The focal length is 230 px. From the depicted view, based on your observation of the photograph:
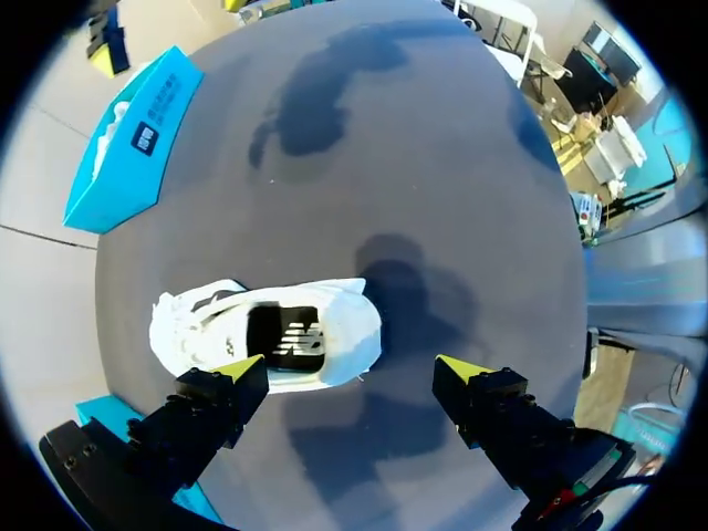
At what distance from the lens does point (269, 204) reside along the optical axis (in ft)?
0.835

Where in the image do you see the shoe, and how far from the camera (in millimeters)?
(267,337), 192 millimeters

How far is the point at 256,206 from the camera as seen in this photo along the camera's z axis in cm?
25.7

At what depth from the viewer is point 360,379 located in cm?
22.1

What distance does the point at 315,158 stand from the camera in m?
0.253

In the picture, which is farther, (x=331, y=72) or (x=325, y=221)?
(x=331, y=72)

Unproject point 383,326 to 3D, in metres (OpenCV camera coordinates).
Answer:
(0.031, 0.055, 0.224)

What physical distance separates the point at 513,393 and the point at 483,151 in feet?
0.912

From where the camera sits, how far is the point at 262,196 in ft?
0.843

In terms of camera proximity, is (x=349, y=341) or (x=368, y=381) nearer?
(x=349, y=341)

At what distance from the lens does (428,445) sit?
0.662ft

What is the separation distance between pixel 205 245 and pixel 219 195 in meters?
0.070

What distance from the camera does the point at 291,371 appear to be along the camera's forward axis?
170mm

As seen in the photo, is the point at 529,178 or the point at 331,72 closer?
the point at 529,178

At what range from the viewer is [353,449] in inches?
8.35

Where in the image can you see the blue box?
(133, 139)

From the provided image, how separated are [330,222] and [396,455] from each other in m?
0.276

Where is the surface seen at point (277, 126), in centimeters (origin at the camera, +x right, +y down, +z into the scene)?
(-10.4, -20.0, 26.8)

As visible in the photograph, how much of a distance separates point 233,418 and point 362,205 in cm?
22.1
